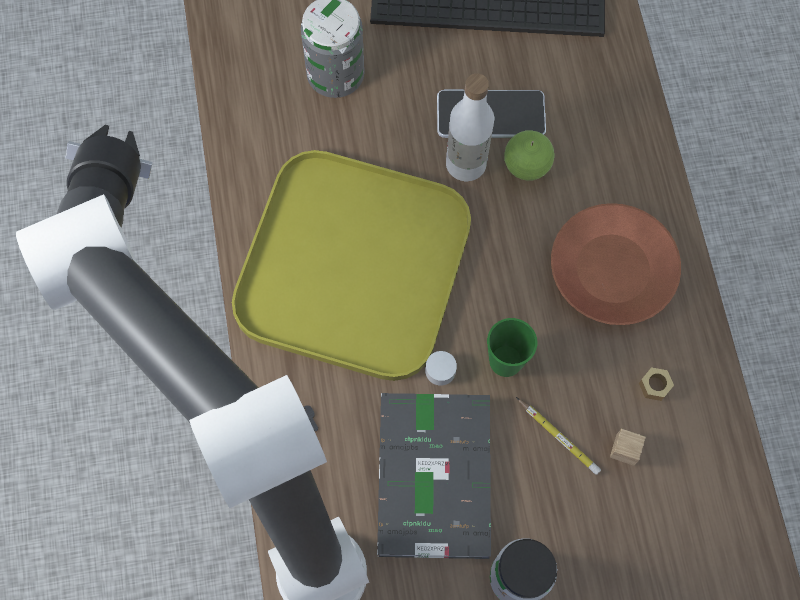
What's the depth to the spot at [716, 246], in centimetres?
266 cm.

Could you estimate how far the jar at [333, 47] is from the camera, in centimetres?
163 cm.

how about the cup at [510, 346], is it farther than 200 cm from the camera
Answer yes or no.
No.

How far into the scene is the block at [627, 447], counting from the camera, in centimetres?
155 cm.

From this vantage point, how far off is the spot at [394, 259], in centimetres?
167 cm.

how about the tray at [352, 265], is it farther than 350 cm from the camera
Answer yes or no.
No.

